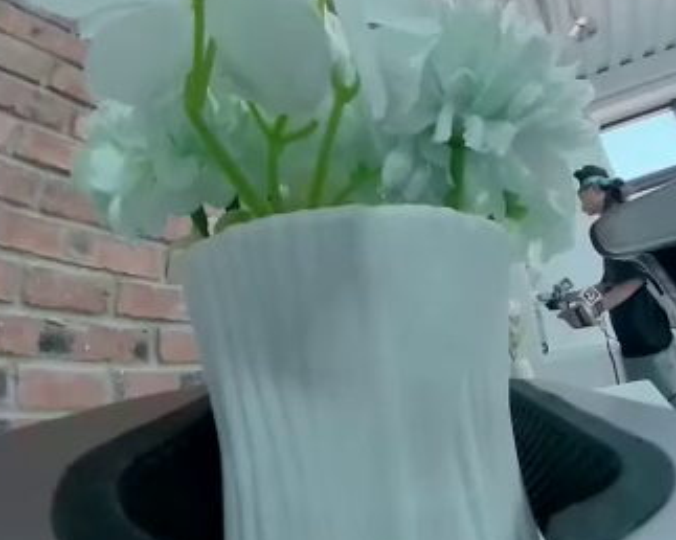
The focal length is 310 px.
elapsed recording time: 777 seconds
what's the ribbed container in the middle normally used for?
holding and displaying flowers

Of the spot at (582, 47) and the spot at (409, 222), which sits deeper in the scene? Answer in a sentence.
Comparing how far the spot at (582, 47) and the spot at (409, 222) are from the camera, the farther is the spot at (582, 47).

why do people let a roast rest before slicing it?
resting helps the meat hold on to its juices when it's cut.

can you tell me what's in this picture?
a close-up of a white ribbed vase with pale flowers between dark gripper fingers, with a brick wall on the left and a person holding a device in the background on the right.

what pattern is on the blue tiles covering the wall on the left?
it's not blue tile, it's reddish brick

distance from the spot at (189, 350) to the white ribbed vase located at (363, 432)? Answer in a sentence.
In the real scene, the spot at (189, 350) and the white ribbed vase located at (363, 432) are separated by 46.3 cm, point to point.

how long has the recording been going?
777 seconds

